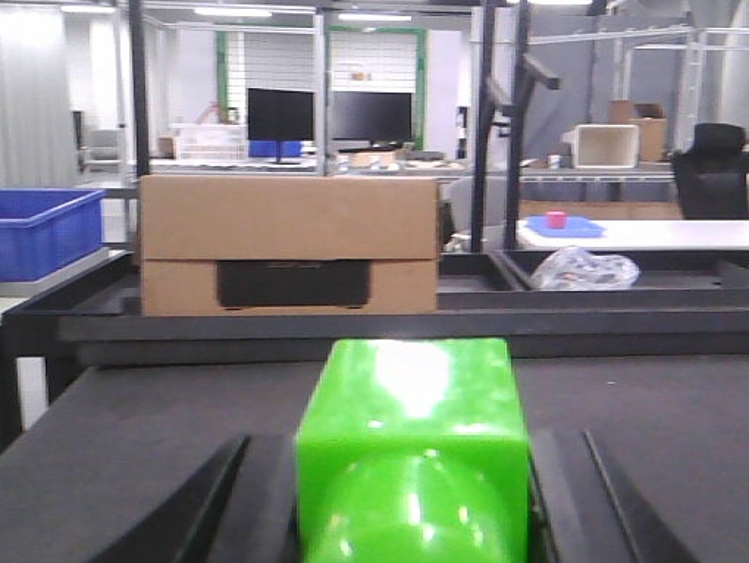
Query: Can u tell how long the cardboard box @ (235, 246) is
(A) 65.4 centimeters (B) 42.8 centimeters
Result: B
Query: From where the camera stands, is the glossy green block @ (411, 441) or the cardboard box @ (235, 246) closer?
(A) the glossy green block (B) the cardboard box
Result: A
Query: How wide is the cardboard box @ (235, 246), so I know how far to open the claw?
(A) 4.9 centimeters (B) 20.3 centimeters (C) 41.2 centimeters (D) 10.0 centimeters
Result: B
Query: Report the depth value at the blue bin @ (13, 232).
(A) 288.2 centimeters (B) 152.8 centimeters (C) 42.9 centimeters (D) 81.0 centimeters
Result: B
